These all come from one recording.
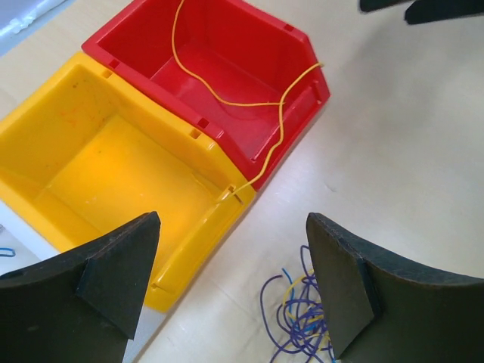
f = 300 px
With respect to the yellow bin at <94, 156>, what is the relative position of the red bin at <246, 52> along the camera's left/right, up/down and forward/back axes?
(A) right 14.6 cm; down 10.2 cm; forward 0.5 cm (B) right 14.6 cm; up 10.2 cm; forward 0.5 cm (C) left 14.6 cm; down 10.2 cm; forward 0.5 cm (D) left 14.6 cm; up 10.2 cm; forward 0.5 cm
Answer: (B) right 14.6 cm; up 10.2 cm; forward 0.5 cm
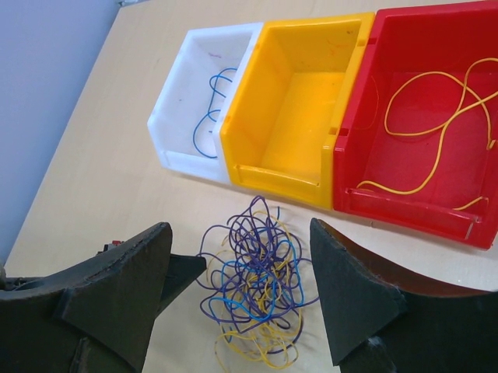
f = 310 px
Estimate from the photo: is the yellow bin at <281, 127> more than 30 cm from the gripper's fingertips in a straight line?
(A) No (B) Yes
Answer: (A) No
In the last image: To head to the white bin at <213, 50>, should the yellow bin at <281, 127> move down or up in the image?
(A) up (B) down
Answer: (A) up
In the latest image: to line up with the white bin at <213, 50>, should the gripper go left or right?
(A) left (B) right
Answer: (A) left
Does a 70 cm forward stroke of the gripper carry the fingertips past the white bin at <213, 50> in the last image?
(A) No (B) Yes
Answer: (B) Yes
